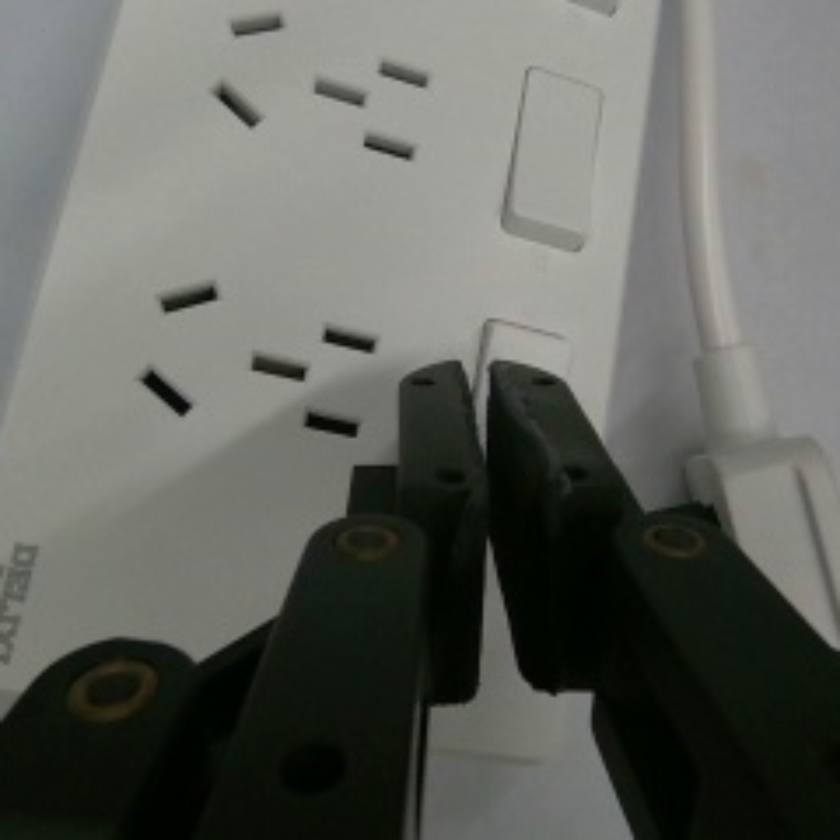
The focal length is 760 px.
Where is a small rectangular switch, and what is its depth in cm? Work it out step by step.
Position in the image: (551, 187)
Edge pixels: (516, 154), (592, 167)
Apparent span = √((592 - 516)² + (167 - 154)²) = 77 px
Physical span ≈ 1.3 cm
Depth = focal length · physical span / apparent span = 760 · 1.3 / 77 = 12.8 cm
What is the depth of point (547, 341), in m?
0.12
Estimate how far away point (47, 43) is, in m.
0.13
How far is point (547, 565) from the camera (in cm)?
7.7
